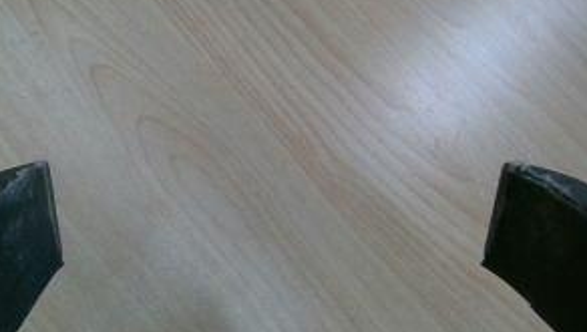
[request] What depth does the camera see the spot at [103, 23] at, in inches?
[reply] Estimated at 7.3 inches.
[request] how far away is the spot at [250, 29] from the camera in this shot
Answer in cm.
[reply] Roughly 22.0 centimeters.
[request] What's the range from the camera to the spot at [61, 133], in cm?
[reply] Approximately 15.8 centimeters.
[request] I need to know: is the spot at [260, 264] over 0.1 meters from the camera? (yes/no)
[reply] yes
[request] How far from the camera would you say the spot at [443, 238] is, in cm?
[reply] Depth: 22.0 centimeters.
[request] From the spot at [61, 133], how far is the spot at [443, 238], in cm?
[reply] Roughly 17.8 centimeters.
